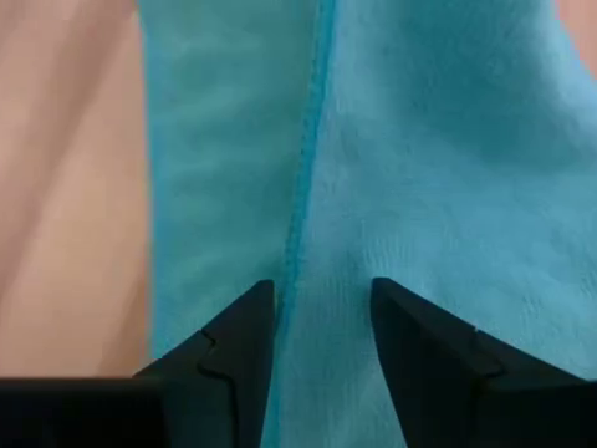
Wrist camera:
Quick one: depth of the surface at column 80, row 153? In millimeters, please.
142 millimeters or so.
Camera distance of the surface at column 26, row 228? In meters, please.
Estimated at 0.131 meters.
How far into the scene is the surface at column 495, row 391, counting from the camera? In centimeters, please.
Approximately 5.5 centimeters.
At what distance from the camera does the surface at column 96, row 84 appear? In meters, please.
0.153 meters or so.
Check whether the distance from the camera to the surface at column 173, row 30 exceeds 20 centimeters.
No.
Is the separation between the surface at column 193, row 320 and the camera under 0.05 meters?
No.
